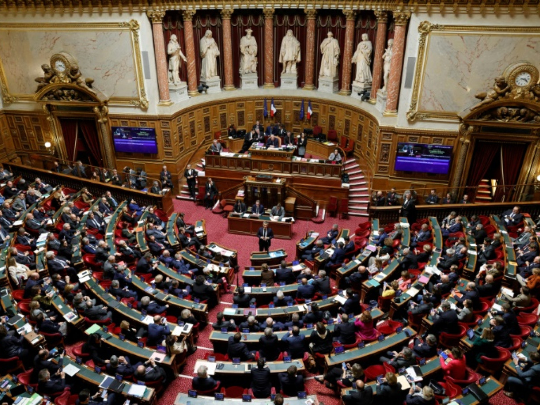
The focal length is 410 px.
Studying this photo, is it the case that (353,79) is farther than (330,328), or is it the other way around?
(353,79)

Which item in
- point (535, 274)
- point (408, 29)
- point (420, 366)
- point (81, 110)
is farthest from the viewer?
point (81, 110)

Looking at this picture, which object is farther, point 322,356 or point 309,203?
point 309,203

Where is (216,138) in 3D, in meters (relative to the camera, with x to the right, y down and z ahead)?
(-2.76, -3.29, 21.42)

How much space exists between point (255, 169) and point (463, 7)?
10090 mm

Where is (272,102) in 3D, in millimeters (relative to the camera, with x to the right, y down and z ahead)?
(128, -5265, 21812)

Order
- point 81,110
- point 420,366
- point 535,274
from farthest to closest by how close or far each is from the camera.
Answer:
point 81,110 → point 535,274 → point 420,366

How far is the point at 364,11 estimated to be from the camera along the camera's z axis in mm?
19792

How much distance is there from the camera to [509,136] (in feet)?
51.3

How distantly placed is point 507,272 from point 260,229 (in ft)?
25.7

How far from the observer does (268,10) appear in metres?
20.4

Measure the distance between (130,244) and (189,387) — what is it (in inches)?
238

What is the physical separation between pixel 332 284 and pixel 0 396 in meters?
8.76

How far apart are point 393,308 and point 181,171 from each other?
12.5m

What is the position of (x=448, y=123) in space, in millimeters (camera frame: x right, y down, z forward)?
(7056, -3120, 16414)

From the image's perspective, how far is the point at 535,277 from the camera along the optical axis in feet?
33.9

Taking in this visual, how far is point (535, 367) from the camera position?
297 inches

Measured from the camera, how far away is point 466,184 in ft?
56.3

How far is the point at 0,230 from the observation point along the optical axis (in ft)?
43.9

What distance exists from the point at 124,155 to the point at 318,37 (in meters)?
11.5

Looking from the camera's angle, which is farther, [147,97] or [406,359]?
[147,97]

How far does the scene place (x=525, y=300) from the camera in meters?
9.71

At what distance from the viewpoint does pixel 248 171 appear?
1856 cm
